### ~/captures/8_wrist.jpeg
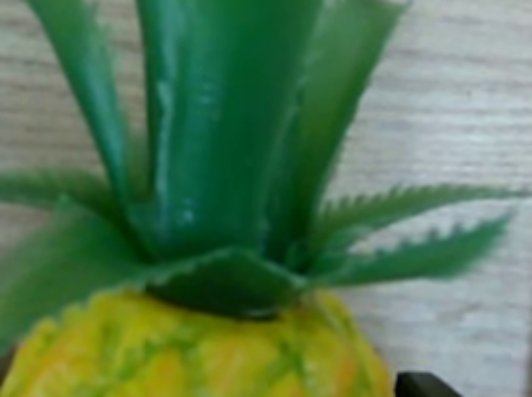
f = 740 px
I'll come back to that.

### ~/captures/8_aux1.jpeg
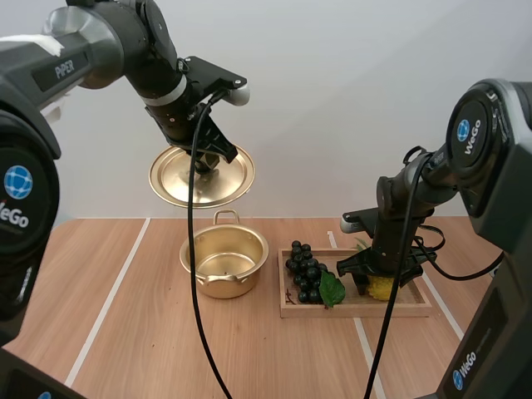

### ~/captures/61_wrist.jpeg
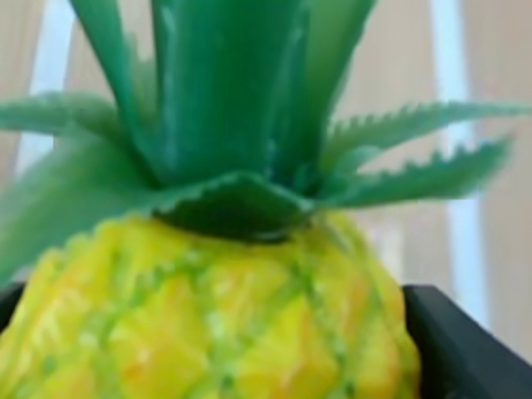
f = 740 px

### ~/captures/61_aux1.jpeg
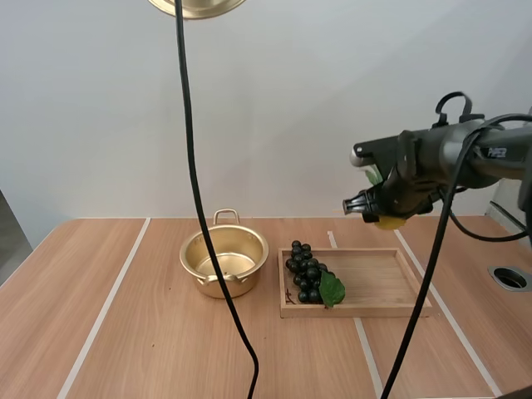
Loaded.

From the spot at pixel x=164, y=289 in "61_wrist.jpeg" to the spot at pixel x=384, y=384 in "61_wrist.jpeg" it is 3cm.
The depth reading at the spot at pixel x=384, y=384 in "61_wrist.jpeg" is 10cm.
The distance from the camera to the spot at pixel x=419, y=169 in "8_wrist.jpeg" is 13cm.
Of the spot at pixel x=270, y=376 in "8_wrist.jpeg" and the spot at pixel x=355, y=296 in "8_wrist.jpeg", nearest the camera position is the spot at pixel x=270, y=376 in "8_wrist.jpeg".
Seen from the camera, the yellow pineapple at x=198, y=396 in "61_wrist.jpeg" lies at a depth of 9cm.
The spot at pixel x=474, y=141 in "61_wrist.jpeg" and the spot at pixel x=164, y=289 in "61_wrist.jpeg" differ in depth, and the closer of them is the spot at pixel x=164, y=289 in "61_wrist.jpeg".
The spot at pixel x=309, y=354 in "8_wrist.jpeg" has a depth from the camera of 8cm.
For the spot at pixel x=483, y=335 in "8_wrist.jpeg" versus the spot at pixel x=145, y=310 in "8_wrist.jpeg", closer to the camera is the spot at pixel x=145, y=310 in "8_wrist.jpeg".
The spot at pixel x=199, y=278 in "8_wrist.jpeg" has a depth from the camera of 8cm.
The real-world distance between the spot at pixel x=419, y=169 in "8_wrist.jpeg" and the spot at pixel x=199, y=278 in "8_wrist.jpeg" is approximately 7cm.
